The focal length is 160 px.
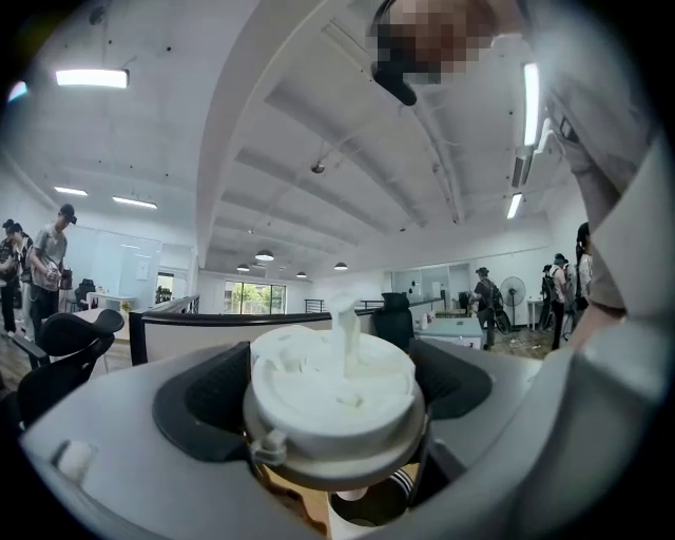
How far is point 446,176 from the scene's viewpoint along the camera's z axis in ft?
8.432

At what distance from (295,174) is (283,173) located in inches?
11.49

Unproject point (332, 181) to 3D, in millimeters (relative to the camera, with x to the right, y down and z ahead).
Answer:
(-23, -2048, 3522)

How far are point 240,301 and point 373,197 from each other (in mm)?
6516

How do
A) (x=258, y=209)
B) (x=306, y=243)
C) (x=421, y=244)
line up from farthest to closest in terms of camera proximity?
(x=306, y=243), (x=421, y=244), (x=258, y=209)

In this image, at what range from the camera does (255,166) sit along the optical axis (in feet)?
8.901

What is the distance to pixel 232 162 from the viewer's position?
263.0cm

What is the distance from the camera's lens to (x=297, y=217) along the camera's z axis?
200.07 inches

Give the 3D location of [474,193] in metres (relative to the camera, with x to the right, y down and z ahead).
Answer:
(3.650, -1.930, 3.110)

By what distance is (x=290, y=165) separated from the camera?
294.9cm

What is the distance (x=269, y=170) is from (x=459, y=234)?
5883 mm

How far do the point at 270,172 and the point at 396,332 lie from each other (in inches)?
141.43

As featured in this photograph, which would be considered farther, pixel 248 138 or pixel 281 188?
pixel 281 188

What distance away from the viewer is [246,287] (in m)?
6.335

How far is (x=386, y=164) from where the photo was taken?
110.27 inches

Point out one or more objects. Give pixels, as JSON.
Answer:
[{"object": "white lid", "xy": [335, 385]}]

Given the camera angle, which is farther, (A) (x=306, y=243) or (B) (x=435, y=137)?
(A) (x=306, y=243)

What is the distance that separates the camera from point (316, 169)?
203.4 centimetres
